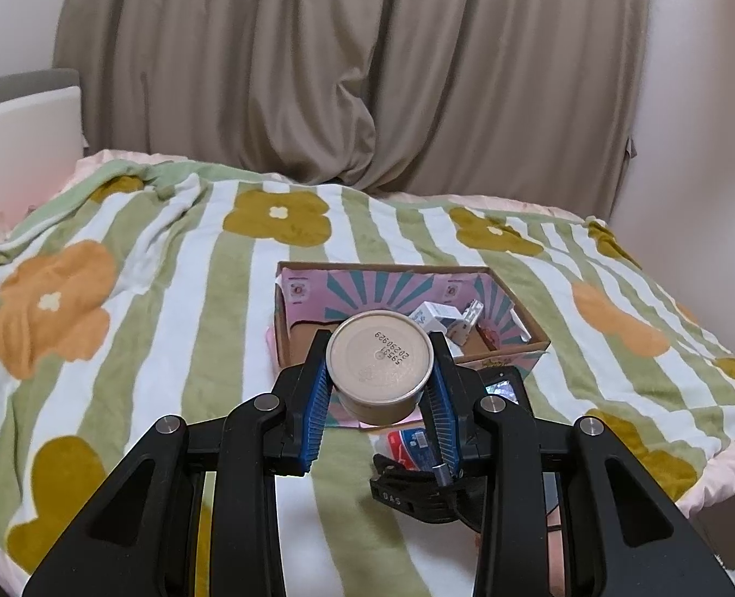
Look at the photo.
How far does the spot at pixel (611, 222) sit from the beige round tub located at (378, 361) (inches)? Format: JSON
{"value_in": 58.2}
Which object has the greater depth, the beige round tub located at (378, 361) or the spot at pixel (530, 308)? Format: JSON
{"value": "spot at pixel (530, 308)"}
Camera-to-spot at pixel (611, 222) range (inches)? Format: JSON
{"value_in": 44.0}
Depth of the spot at pixel (382, 174) from the viewer (inches)? Format: JSON
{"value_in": 38.0}
Of the spot at pixel (606, 407) and the spot at pixel (327, 12), which lies nearer to the camera? Format: JSON
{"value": "spot at pixel (606, 407)"}
Measure the spot at pixel (327, 12) to the spot at pixel (606, 407), straight line. [inches] Format: JSON
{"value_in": 43.6}
